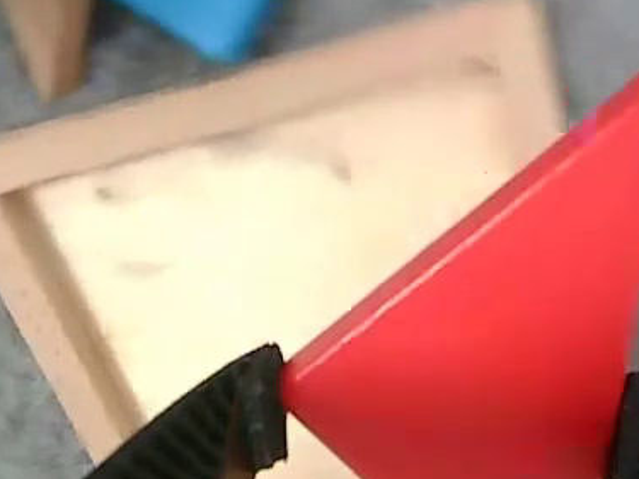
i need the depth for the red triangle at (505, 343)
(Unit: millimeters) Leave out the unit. 111
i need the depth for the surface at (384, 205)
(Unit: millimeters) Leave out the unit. 166
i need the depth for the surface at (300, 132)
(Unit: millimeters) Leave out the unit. 161
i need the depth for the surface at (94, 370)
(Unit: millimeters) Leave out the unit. 184
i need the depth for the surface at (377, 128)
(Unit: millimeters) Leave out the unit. 160
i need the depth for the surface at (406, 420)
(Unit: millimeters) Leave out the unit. 116
